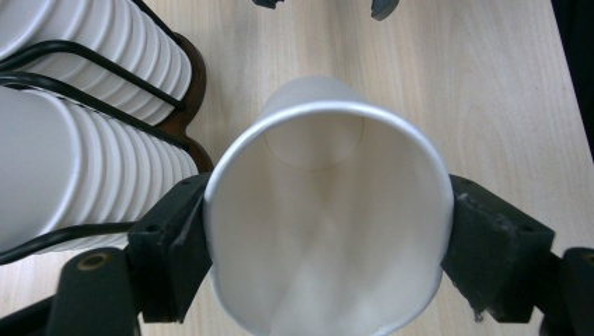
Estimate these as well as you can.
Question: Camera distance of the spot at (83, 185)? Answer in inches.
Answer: 5.9 inches.

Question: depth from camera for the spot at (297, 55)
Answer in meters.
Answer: 0.260 meters.

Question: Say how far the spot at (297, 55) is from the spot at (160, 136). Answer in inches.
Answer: 5.1 inches.

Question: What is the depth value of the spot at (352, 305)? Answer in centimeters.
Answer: 10.2 centimeters.

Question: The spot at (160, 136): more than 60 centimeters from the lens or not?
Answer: No.

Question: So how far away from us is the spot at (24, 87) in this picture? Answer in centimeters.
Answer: 16.0 centimeters.

